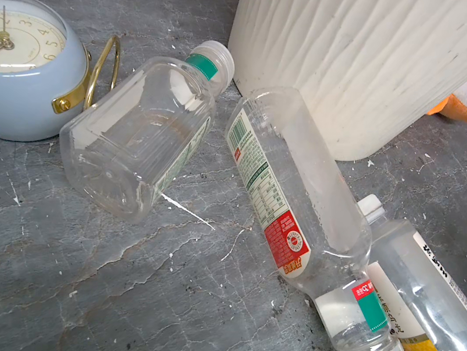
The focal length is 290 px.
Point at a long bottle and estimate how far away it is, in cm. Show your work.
Location: (309, 216)
Opposite edges: (273, 258), (366, 221)
Span in pixels = √((366 - 273)² + (258 - 221)²) = 100 px
Real span ≈ 6.8 cm
Distance from the camera = focal length × real span / span in pixels = 290 × 6.8 / 100 = 19.7 cm
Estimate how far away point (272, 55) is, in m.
0.254
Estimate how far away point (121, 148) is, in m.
0.164
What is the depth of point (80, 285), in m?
0.181
